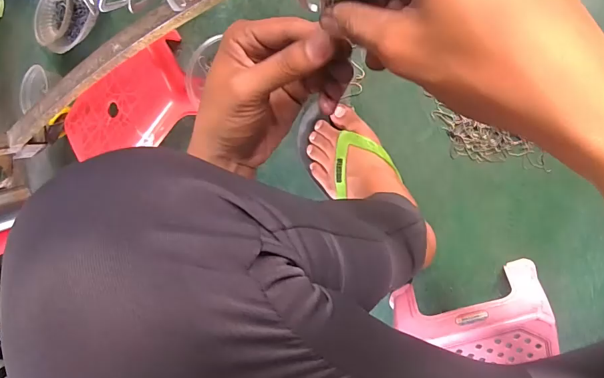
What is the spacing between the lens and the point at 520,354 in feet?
1.452

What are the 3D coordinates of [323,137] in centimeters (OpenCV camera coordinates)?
(2.8, -7.0, 56.1)

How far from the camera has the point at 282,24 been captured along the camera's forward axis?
0.247 meters

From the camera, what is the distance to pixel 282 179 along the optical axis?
2.001 feet

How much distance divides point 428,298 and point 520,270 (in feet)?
0.482

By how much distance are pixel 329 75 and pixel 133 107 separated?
423 millimetres

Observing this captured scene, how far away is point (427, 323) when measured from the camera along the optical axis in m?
0.494

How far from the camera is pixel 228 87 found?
24.8 centimetres

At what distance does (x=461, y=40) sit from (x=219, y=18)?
57.7 centimetres

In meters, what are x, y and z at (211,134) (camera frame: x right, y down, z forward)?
(-0.062, -0.035, 0.271)

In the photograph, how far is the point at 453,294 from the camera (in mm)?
585

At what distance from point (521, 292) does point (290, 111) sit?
1.282 feet

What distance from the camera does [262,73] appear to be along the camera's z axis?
0.239 m

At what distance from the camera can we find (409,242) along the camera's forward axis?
440 millimetres

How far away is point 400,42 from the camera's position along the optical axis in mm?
145

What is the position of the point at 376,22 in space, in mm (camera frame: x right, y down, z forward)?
(28, -69, 159)
